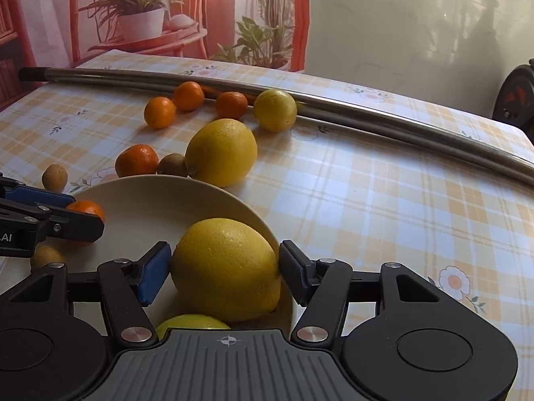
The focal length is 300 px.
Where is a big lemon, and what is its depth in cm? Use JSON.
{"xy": [227, 269], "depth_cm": 12.2}
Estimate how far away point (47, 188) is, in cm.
24.9
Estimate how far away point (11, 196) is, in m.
0.166
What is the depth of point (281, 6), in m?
0.969
